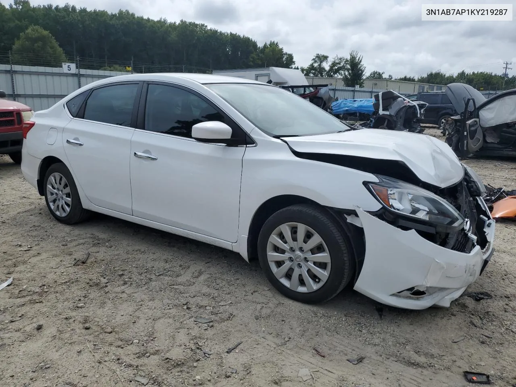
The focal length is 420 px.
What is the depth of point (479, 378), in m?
2.406
